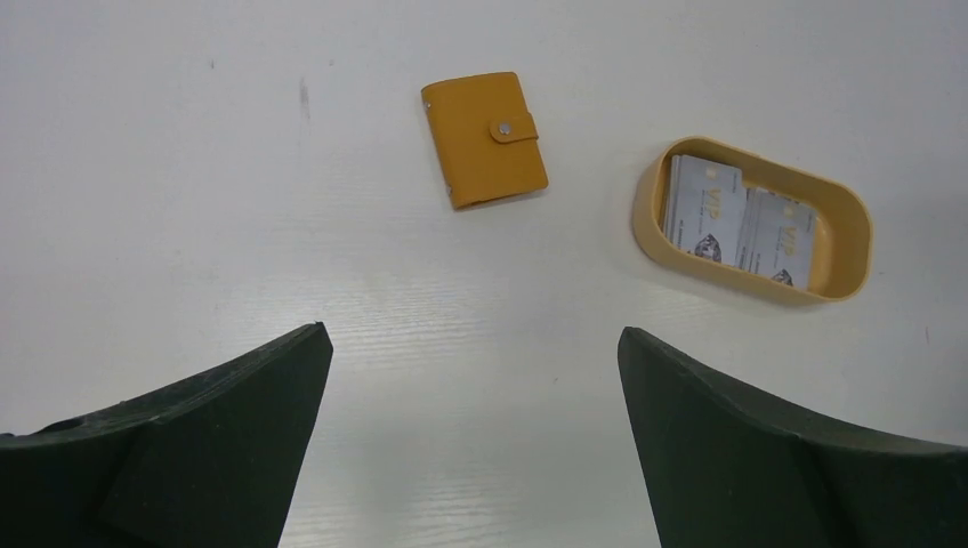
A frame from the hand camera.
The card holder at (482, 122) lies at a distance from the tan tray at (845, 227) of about 0.319 m.
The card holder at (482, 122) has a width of 0.081 m.
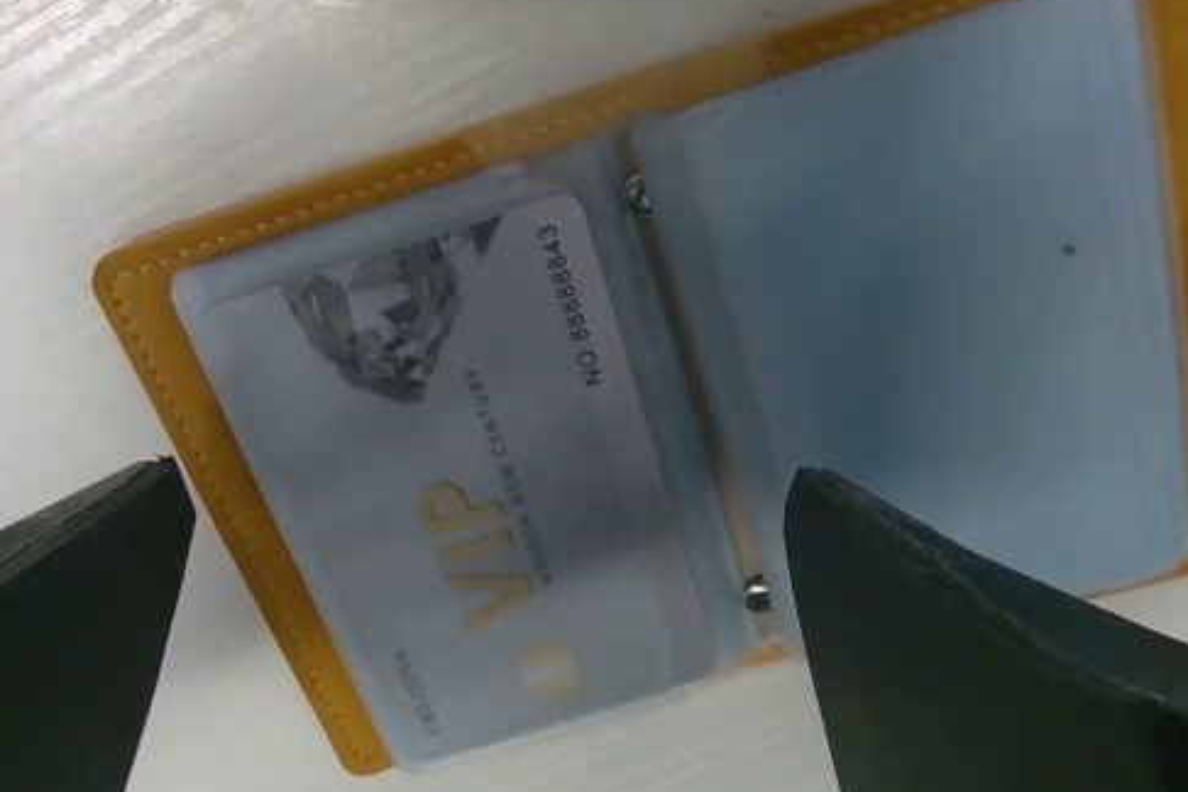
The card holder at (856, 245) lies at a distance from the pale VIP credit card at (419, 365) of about 0.063 m.
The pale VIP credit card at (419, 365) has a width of 0.058 m.
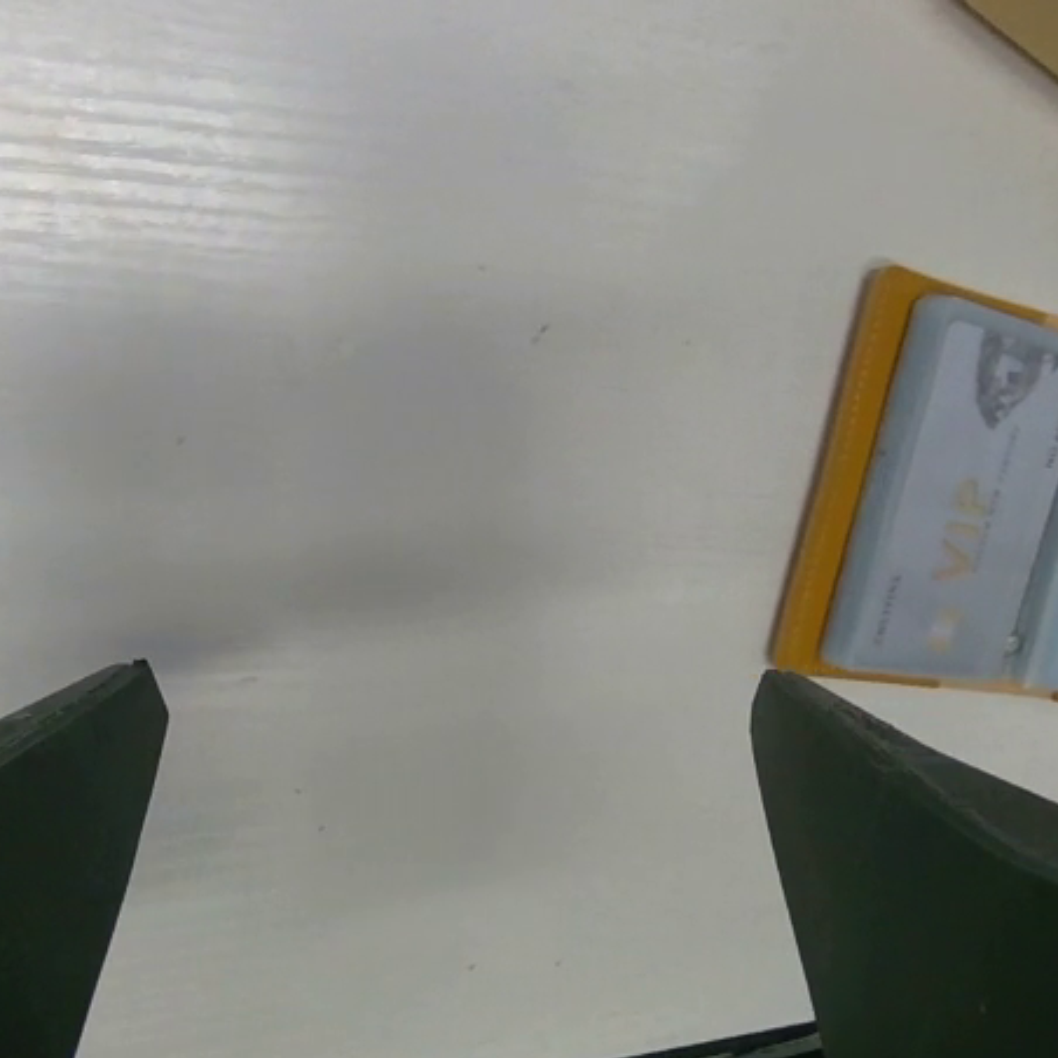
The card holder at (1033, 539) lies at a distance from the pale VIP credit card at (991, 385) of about 0.047 m.
